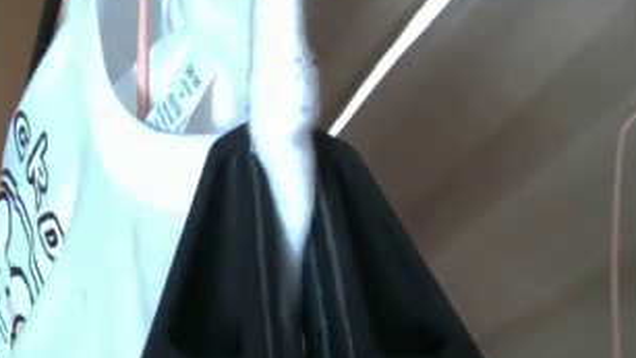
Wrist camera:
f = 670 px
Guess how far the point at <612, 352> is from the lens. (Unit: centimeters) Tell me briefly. Somewhere near 64 cm.
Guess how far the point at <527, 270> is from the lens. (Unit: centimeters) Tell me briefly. Somewhere near 70 cm.
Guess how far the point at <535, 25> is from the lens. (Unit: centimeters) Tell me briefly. Somewhere near 62 cm.
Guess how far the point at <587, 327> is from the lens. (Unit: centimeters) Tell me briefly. Somewhere near 66 cm.
